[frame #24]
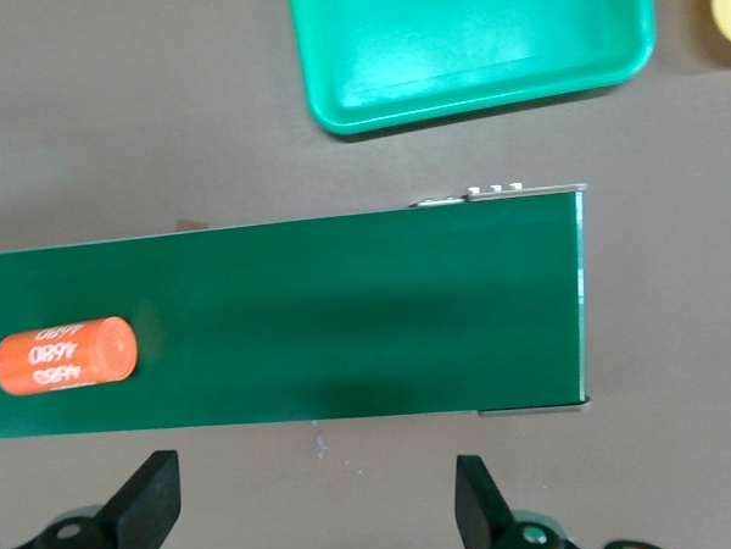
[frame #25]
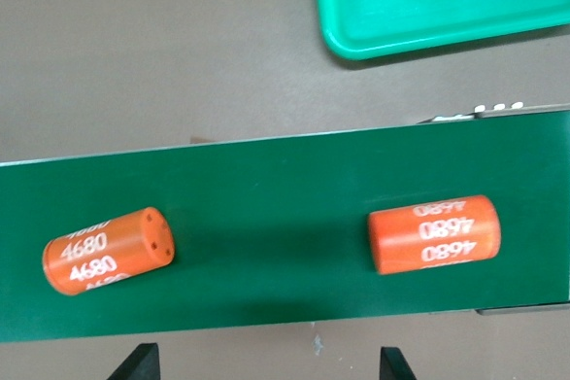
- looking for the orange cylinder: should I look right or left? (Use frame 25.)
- left
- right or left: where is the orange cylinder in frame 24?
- left
